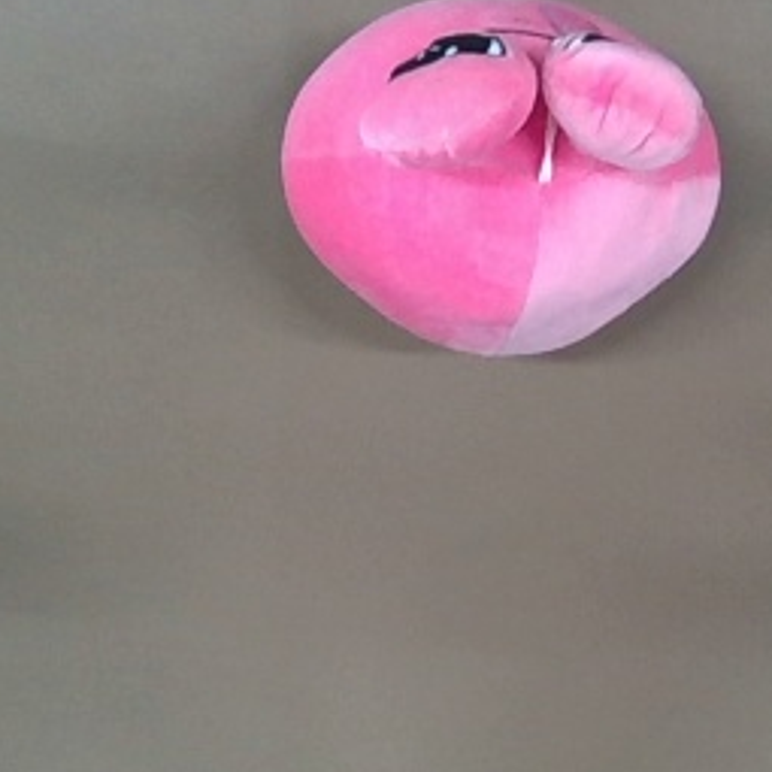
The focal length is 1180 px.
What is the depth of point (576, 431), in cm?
61.7
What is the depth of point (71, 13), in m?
0.552
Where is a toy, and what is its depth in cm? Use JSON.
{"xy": [498, 161], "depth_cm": 41.0}
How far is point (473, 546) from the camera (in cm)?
63.7
